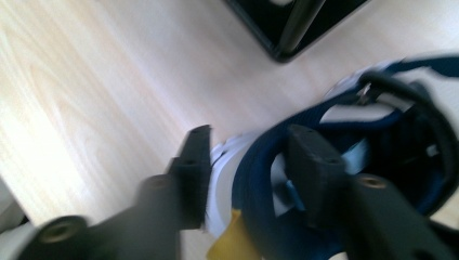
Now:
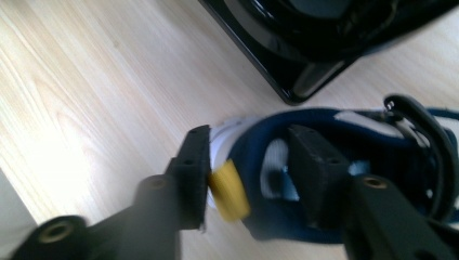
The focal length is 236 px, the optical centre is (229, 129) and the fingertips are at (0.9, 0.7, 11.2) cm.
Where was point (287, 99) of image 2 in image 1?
[275, 55]
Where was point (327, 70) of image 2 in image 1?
[312, 15]
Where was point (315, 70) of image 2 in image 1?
[301, 17]
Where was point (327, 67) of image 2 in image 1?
[312, 10]
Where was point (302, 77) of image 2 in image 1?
[288, 27]
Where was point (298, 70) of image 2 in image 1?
[285, 18]
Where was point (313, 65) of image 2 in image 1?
[299, 7]
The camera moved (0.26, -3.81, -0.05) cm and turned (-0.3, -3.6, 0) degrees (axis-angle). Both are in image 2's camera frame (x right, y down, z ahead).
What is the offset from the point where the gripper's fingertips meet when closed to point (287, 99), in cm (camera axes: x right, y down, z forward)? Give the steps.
Match in image 1: (275, 55)
Lens distortion: small
Without the rotation = (275, 55) rotated by (0.3, 3.6, 0) degrees = (291, 53)
Disparity in y = 53 − 99 = -46 px
Pixels from centre = 53 − 129 = -76 px
Depth = (focal length × move down − pixels from centre × move ahead) / disparity = (236 × (-3.81) − (-76) × (-0.05)) / (-46) = (-899.16 − 3.8) / (-46) = -902.96 / (-46) = 19.6 cm
Right of the camera = (x − centre x) × depth / focal length = (287 − 229) × 19.6 / 236 = 4.8 cm
Down from the camera = (y − centre y) × depth / focal length = (99 − 129) × 19.6 / 236 = -2.5 cm
From the fingertips = (right, down, depth) − fingertips = (4.8, -2.5, 19.6) − (0.9, 0.7, 11.2) = (3.9, -3.2, 8.4) cm
Between the fingers? no
